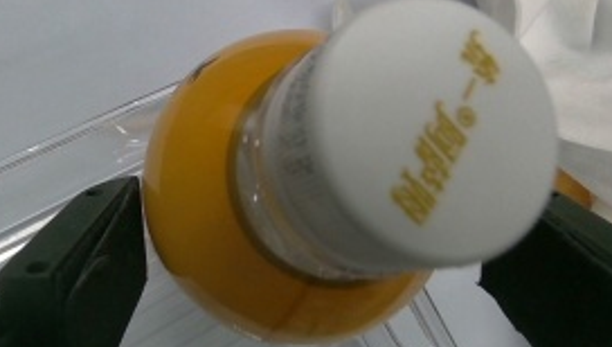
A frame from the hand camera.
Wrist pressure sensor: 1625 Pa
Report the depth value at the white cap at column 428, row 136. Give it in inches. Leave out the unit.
1.9
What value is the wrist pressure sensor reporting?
1625 Pa
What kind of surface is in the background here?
A plain, pale grey-white surface
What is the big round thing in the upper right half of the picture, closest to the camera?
It is a white bottle cap with gold lettering printed on it.
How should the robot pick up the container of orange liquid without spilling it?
Grip it firmly around the body, keep it upright and avoid twisting the lid.
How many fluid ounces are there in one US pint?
There are 16 US fluid ounces in one US pint.
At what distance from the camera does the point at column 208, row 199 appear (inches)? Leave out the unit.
3.0
